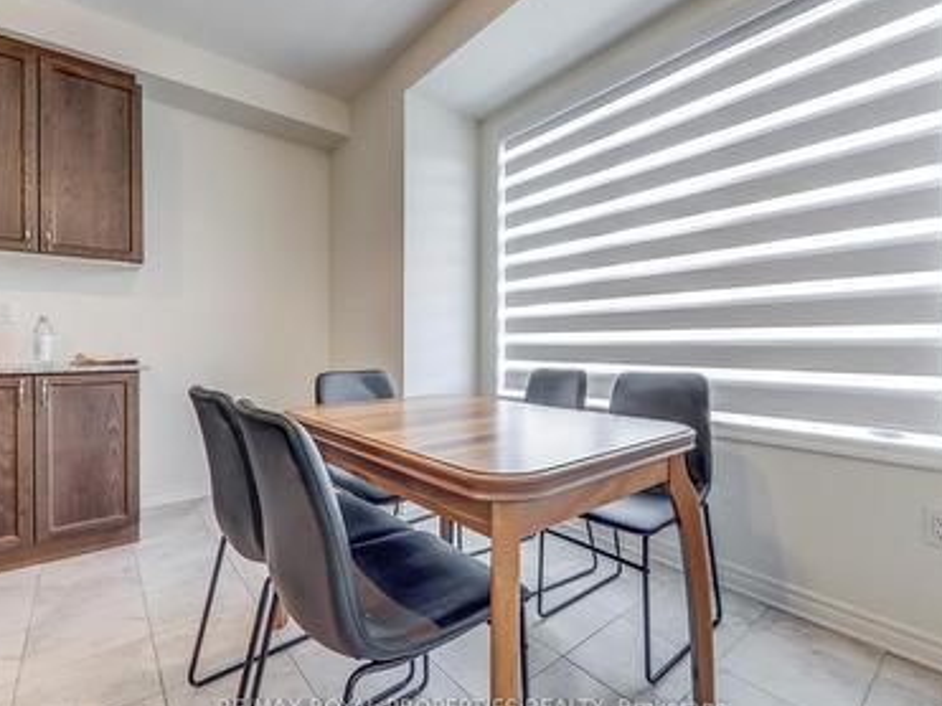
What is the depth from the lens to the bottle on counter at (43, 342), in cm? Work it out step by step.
Edges: (44, 314), (42, 364)
Actual size across the view ≈ 26.2 cm
Apparent size = √((44 − 42)² + (364 − 314)²) = 50 px
Focal length ≈ 510 px
Depth = focal length × actual size ÷ apparent size = 510 × 26.2 ÷ 50 = 267.2 cm
